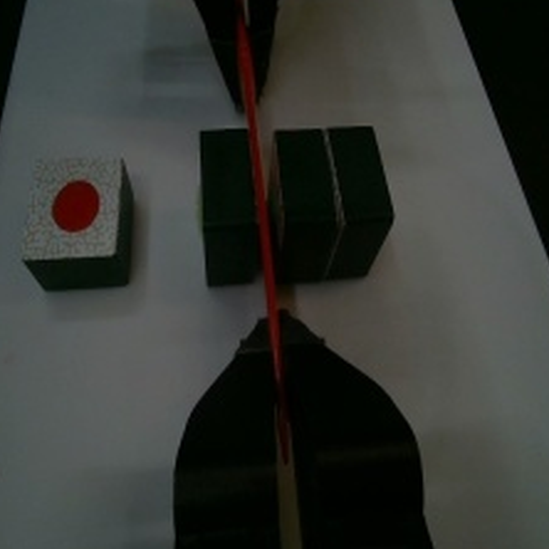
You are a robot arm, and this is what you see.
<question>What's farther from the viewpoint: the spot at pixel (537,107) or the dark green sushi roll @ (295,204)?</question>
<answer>The spot at pixel (537,107).</answer>
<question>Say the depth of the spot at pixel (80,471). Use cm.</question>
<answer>Roughly 14.0 centimeters.</answer>
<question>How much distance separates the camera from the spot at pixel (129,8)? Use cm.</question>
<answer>Roughly 22.3 centimeters.</answer>
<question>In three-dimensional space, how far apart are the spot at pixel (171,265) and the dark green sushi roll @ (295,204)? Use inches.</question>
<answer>Roughly 2.5 inches.</answer>
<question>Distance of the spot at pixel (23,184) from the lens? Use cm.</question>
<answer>Roughly 17.8 centimeters.</answer>
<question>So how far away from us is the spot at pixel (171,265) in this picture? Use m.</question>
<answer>Roughly 0.171 meters.</answer>
